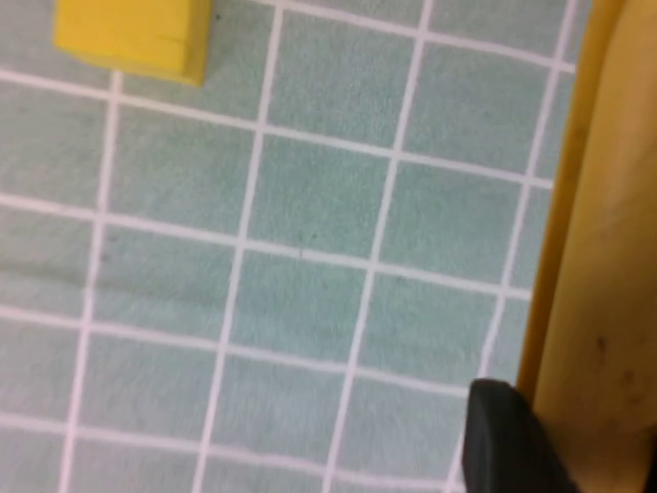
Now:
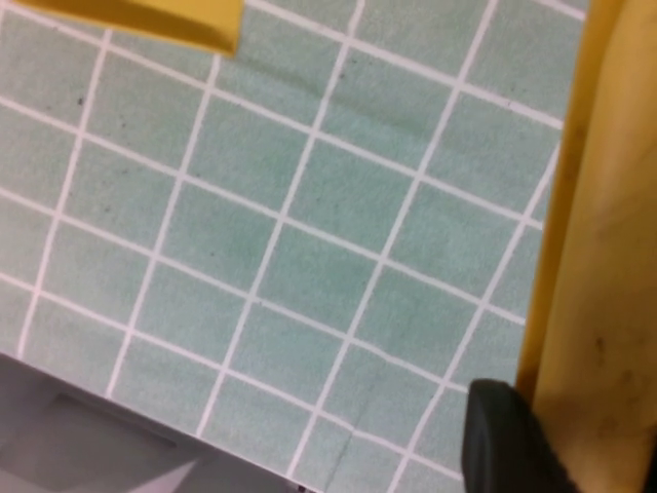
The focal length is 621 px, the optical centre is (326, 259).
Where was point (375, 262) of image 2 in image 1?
[197, 454]
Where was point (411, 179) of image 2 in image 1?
[214, 353]
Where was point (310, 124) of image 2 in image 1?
[79, 318]
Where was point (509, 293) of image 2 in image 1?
[354, 453]
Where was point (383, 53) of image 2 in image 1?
[146, 224]
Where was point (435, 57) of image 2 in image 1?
[207, 217]
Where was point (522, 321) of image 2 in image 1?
[375, 480]
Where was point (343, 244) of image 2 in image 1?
[154, 444]
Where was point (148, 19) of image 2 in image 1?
out of view
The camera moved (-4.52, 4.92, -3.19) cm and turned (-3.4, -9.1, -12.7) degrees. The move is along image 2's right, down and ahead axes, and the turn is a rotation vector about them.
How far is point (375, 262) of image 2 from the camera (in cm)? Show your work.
Same point in image 1: (197, 454)
Lens distortion: small
Without the rotation = (197, 454) rotated by (3.4, 9.1, 12.7) degrees = (264, 389)
Shift in y = 389 - 262 = 127 px
Pixels from centre = 389 - 259 = 130 px
Depth = (focal length * move down - pixels from centre * move ahead) / shift = (621 * 4.92 - 130 * (-3.19)) / 127 = (3055.32 - (-414.7)) / 127 = 3470.02 / 127 = 27.3 cm
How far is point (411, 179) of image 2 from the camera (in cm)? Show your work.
Same point in image 1: (214, 353)
Lens distortion: small
Without the rotation = (214, 353) rotated by (3.4, 9.1, 12.7) degrees = (300, 299)
Shift in y = 299 - 179 = 120 px
Pixels from centre = 299 - 259 = 40 px
Depth = (focal length * move down - pixels from centre * move ahead) / shift = (621 * 4.92 - 40 * (-3.19)) / 120 = (3055.32 - (-127.6)) / 120 = 3182.92 / 120 = 26.5 cm
